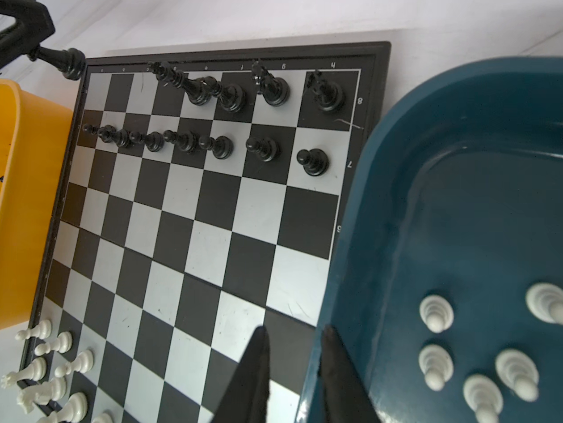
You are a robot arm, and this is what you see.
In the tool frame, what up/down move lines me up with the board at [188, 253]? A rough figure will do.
Down: 6 cm.

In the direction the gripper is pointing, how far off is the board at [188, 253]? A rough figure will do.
Roughly 11 cm.

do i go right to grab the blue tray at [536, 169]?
Yes.

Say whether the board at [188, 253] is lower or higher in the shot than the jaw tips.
Higher.

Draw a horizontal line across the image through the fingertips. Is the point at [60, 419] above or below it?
Below.

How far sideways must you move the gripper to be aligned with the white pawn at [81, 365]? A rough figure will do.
Left: 17 cm.

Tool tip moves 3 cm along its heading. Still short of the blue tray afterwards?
Yes.

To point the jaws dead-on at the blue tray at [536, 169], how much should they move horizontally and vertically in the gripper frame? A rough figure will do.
Right: 12 cm, then up: 2 cm.

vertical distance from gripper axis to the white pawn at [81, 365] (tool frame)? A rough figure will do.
Down: 16 cm.

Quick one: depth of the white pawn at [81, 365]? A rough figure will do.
Roughly 25 cm.

